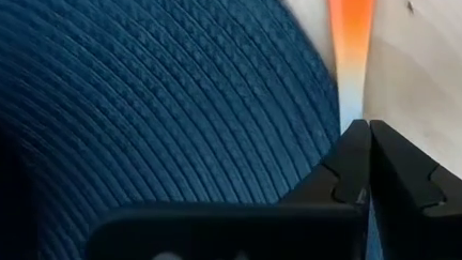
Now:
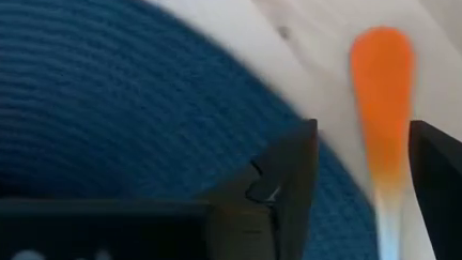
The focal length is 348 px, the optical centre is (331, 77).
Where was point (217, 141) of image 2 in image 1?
[153, 0]
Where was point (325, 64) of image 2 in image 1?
out of view
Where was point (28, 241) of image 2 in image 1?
on the gripper
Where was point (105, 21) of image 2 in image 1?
out of view
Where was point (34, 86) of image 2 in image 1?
out of view
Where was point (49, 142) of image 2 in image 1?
out of view
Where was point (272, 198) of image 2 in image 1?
on the gripper
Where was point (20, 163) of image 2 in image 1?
out of view
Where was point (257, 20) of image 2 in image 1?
out of view
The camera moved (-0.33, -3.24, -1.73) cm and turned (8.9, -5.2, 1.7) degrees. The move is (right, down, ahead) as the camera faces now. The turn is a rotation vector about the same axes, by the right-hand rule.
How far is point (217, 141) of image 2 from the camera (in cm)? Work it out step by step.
Same point in image 1: (153, 0)
Lens distortion: small
Without the rotation = (153, 0) rotated by (-8.9, 5.2, -1.7) degrees = (193, 62)
Disparity in y = 62 - 141 = -79 px
Pixels from centre = 62 - 77 = -15 px
Depth = (focal length × move down - pixels from centre × move ahead) / disparity = (348 × (-3.24) - (-15) × (-1.73)) / (-79) = (-1127.52 - 25.95) / (-79) = -1153.47 / (-79) = 14.6 cm
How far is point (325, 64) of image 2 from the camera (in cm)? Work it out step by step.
Same point in image 1: out of view, so can't triangulate
Depth by eye ≈ 13.6 cm
